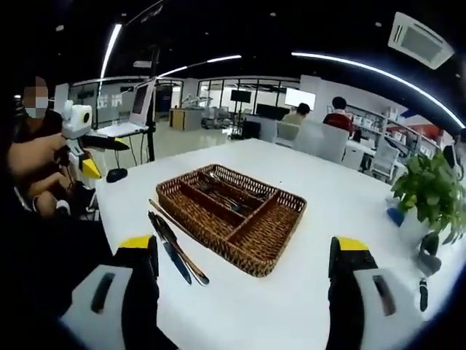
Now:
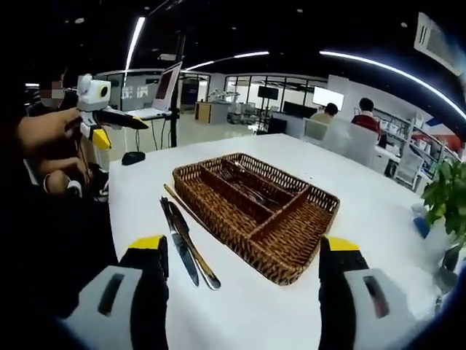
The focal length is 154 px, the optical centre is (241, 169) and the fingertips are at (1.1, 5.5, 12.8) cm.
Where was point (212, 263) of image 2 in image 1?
[199, 264]
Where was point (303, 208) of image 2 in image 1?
[273, 210]
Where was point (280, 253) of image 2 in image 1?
[255, 251]
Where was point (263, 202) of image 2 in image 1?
[238, 208]
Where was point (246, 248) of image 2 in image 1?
[225, 249]
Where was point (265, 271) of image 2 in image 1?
[243, 267]
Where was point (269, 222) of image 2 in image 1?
[243, 226]
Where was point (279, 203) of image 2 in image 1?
[252, 208]
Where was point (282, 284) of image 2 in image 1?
[259, 276]
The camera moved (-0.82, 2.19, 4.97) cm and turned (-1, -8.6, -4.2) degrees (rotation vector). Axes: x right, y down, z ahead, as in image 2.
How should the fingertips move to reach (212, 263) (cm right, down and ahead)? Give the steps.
In image 1: (199, 264)
Lens distortion: too large to triangulate
Depth ~ 20.6 cm
Right of the camera ~ -4.5 cm
Down from the camera ~ 14.7 cm
Offset = (right, down, depth) - fingertips = (-4.5, 14.7, 20.6) - (1.1, 5.5, 12.8) = (-5.6, 9.2, 7.8) cm
Would closing now pinch that exact spot? no
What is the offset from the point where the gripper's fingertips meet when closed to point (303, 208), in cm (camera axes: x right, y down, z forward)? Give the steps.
In image 1: (273, 210)
Lens distortion: small
Corrected for the turn = (273, 210) rotated by (1, 8.6, 4.2) degrees = (295, 212)
Disparity in x = 295 - 303 = -8 px, too small to triangulate
Depth ~ 34.9 cm
Right of the camera ~ 15.2 cm
Down from the camera ~ 9.4 cm
Offset = (right, down, depth) - fingertips = (15.2, 9.4, 34.9) - (1.1, 5.5, 12.8) = (14.1, 3.9, 22.1) cm
Would closing now pinch that exact spot? no
